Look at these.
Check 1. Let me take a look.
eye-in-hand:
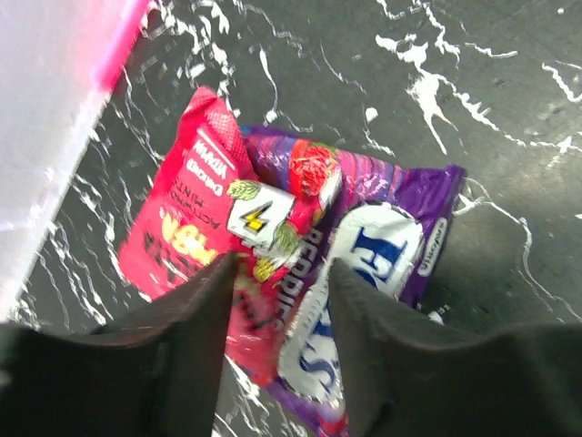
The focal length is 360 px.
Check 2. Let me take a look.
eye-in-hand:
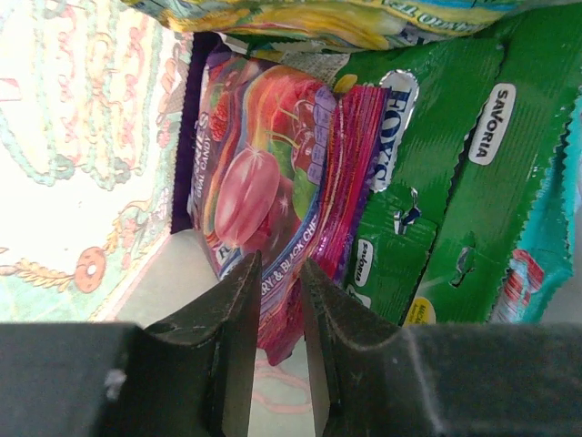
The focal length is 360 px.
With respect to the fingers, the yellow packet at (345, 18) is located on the right.
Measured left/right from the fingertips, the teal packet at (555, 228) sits 7.9 cm to the right.
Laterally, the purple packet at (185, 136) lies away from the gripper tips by 6.3 cm to the left.
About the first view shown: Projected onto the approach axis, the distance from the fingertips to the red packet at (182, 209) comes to 1.7 cm.
